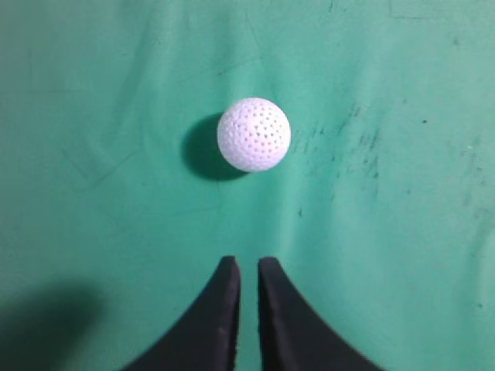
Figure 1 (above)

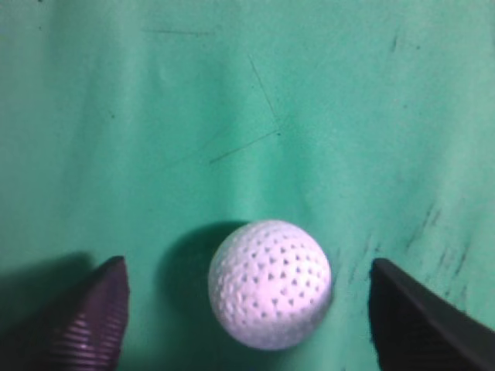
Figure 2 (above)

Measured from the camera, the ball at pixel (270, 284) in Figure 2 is 0.111 metres away.
